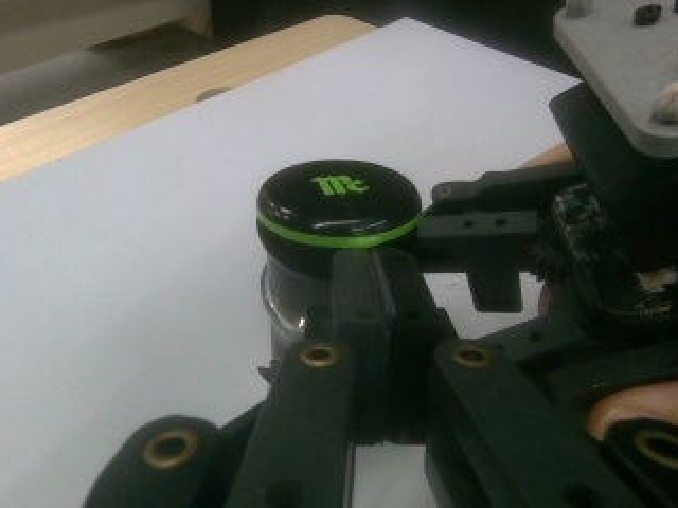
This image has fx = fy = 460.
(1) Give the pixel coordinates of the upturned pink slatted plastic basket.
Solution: No upturned pink slatted plastic basket in view, so I can't say.
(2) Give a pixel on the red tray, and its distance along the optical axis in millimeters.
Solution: I don't see a red tray.
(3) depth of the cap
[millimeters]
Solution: It's 103 mm away.
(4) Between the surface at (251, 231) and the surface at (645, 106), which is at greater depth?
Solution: The surface at (251, 231) lies farther out.
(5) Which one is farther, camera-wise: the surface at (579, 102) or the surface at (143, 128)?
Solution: That would be the surface at (143, 128).
